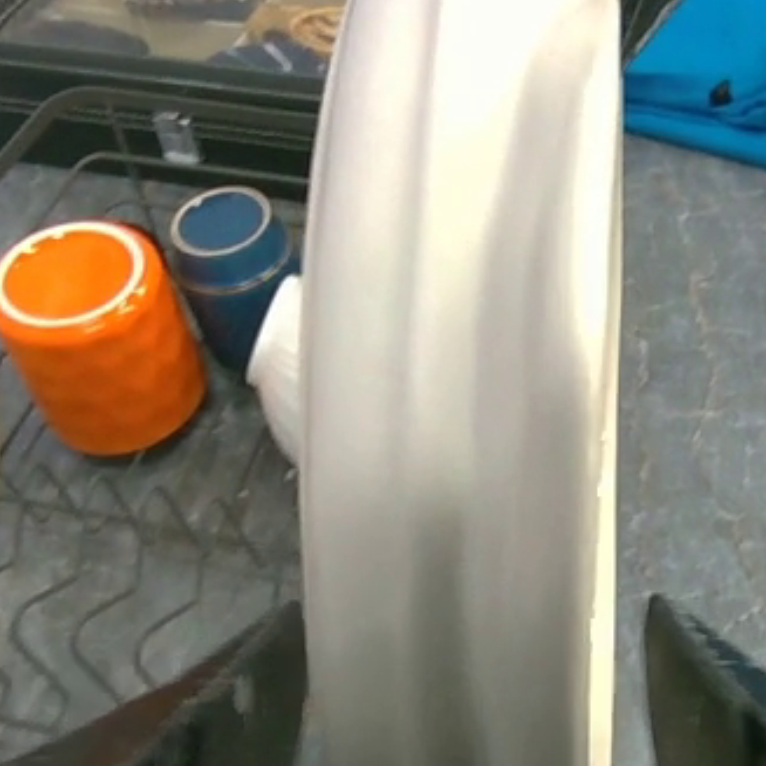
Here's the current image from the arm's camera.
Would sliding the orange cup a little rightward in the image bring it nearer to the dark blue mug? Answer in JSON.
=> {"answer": "yes"}
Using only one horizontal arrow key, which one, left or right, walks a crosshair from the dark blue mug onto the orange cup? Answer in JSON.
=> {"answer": "left"}
